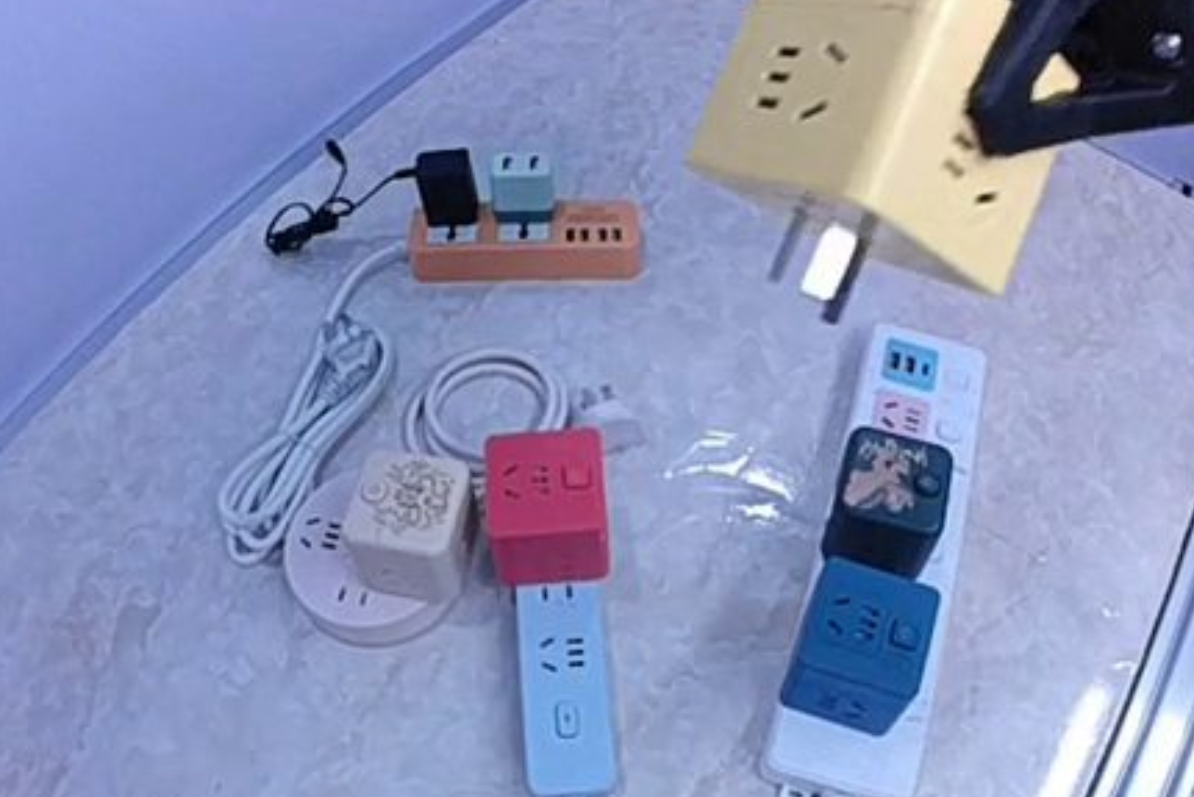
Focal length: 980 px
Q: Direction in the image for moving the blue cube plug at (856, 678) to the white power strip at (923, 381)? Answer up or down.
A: up
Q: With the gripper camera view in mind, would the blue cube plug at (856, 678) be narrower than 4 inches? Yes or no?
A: yes
